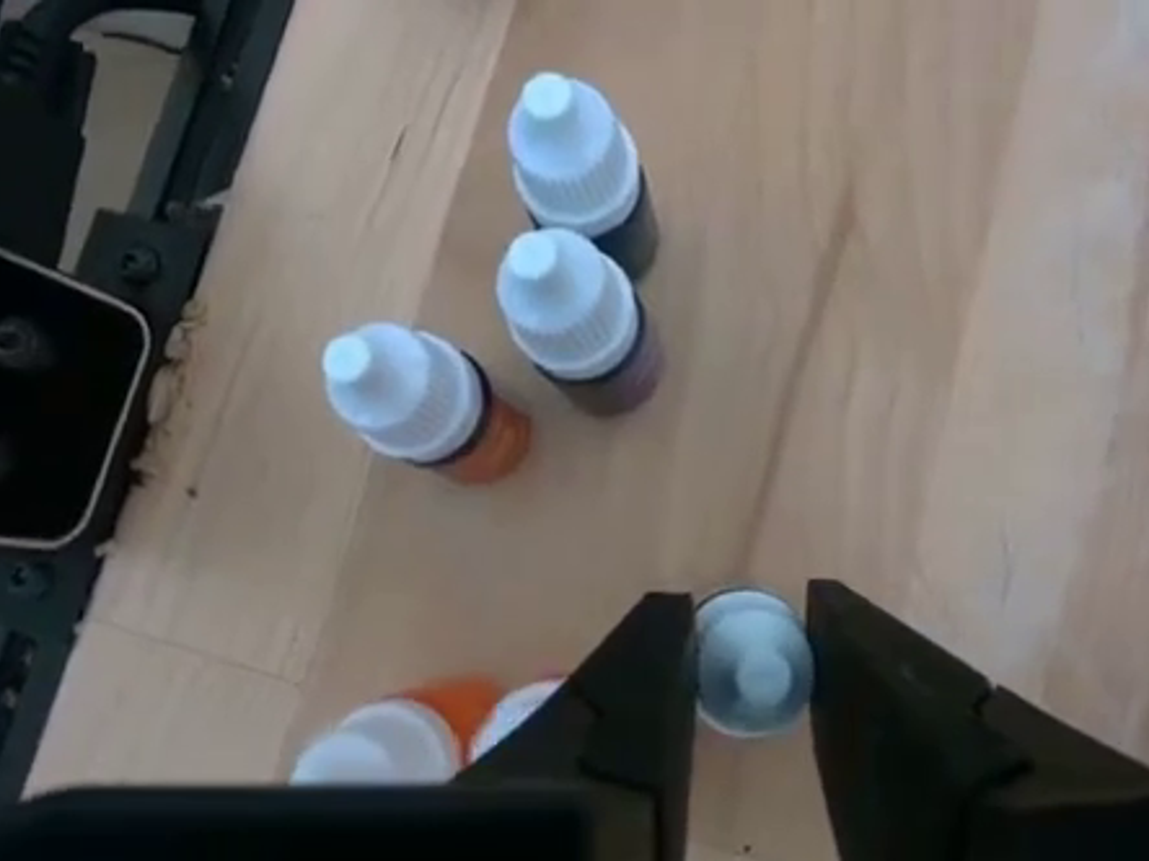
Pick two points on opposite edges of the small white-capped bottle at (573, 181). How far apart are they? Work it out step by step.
True span ≈ 1.7 cm
Opposite edges: (522, 199), (638, 160)
Apparent span = √((638 - 522)² + (199 - 160)²) = 122 px
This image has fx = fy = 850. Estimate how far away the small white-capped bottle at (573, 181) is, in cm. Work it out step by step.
Distance from the camera = focal length · true span / apparent span = 850 · 1.7 / 122 = 11.8 cm
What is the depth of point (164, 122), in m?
0.163
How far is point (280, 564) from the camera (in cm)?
14.7
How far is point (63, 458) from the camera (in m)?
0.134
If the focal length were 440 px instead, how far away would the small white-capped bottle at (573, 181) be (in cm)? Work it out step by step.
Distance from the camera = focal length · true span / apparent span = 440 · 1.7 / 122 = 6.1 cm
